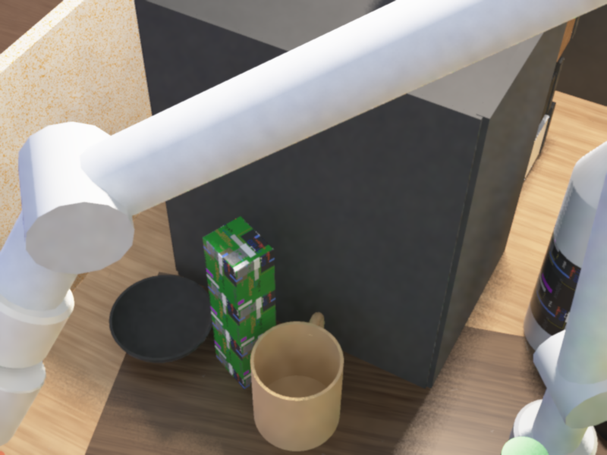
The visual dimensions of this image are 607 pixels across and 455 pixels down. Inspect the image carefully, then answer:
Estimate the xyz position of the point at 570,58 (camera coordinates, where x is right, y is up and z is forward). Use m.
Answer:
(0.354, 0.225, 1.213)

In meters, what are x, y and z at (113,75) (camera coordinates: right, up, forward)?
(-0.244, 0.195, 1.175)

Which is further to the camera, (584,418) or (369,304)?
(369,304)

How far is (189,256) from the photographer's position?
1.003 m

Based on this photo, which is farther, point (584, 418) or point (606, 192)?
point (584, 418)

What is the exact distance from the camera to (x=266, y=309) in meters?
0.869

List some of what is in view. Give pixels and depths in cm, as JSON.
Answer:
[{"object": "mug", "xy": [297, 374], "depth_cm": 94.9}]

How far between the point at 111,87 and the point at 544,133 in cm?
55.3

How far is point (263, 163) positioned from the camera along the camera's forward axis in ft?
2.710

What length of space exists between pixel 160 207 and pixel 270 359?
291 millimetres

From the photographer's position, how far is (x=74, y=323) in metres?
0.998

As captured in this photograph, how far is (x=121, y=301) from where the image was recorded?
0.984 meters

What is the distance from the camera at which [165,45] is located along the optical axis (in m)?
0.783

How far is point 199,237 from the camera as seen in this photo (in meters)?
0.966

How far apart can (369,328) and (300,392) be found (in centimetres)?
9.7

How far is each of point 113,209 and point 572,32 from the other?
2.230 feet

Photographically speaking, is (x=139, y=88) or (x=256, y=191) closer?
(x=256, y=191)

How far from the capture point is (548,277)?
90.5cm
